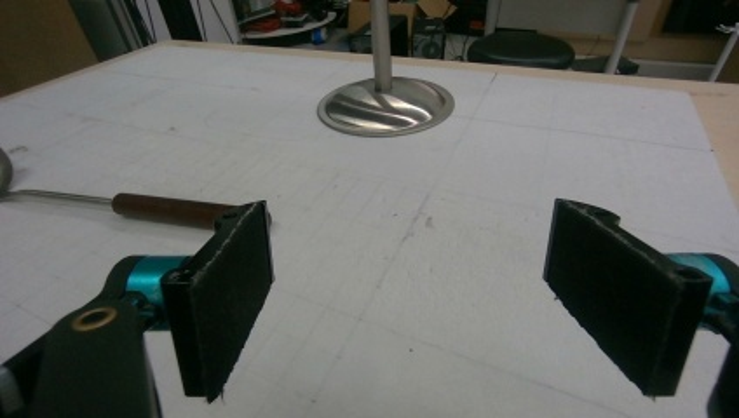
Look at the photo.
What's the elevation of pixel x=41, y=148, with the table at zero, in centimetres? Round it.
0cm

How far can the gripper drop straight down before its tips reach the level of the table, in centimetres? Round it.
10cm

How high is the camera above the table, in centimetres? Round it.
17cm

